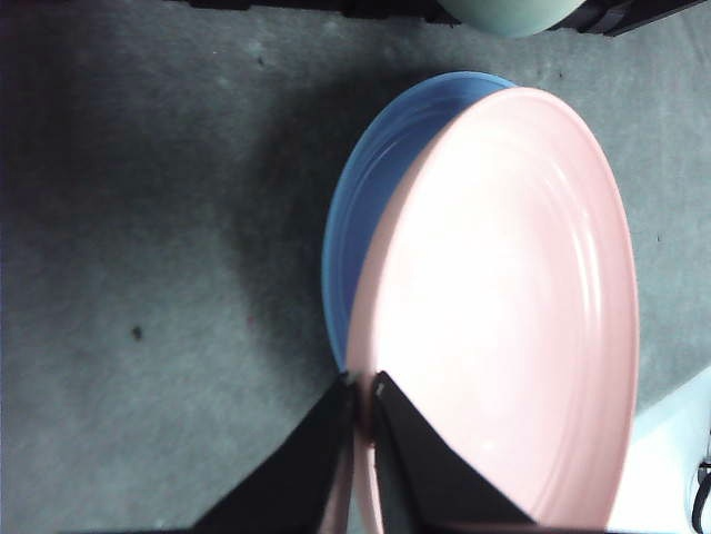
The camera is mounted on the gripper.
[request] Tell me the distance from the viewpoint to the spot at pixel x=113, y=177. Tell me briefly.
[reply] I'd say 0.185 metres.
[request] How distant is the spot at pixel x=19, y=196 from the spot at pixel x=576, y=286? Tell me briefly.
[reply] The distance is about 0.234 metres.
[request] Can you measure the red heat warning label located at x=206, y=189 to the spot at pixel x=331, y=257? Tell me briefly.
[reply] This photo doesn't show any red heat warning label.
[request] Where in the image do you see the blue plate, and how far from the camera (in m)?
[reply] x=382, y=168, 0.234 metres
